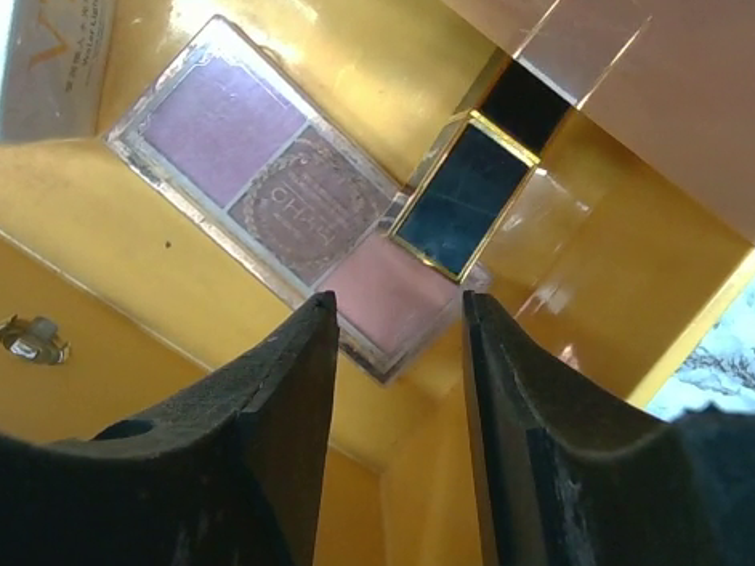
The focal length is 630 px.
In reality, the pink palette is 4.6 cm wide.
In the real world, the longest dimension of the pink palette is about 10.4 cm.
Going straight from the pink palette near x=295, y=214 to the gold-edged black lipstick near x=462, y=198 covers 4.9 cm.
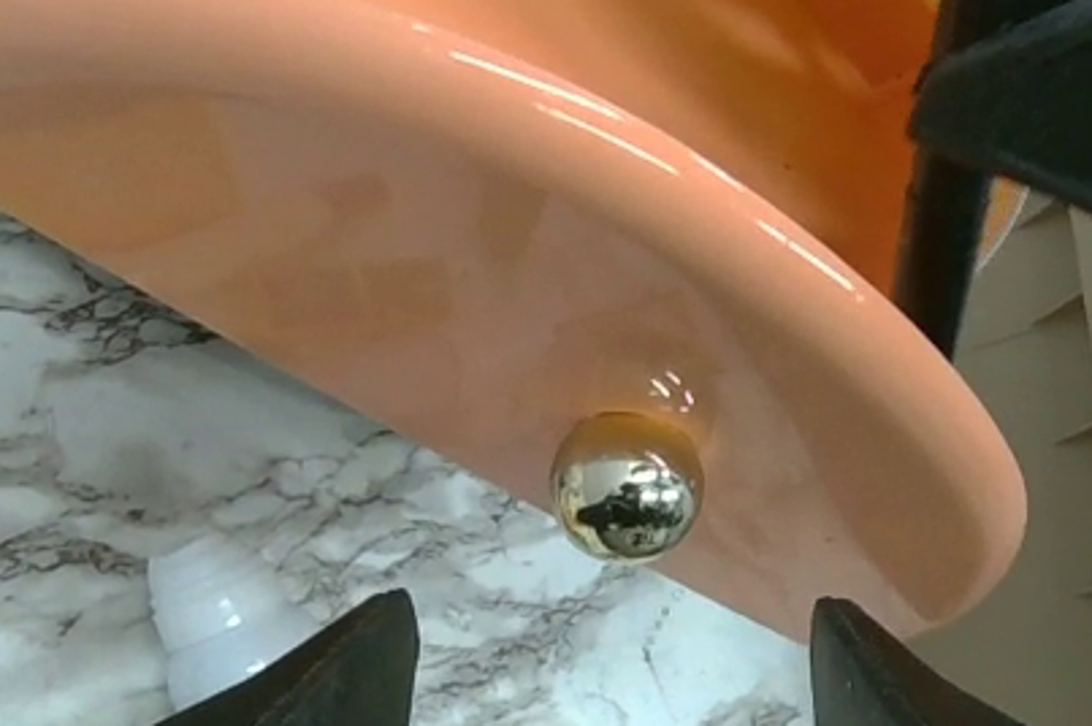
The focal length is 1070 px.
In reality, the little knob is 2.2 cm wide.
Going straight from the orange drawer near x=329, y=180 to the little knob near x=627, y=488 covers 5.8 cm.
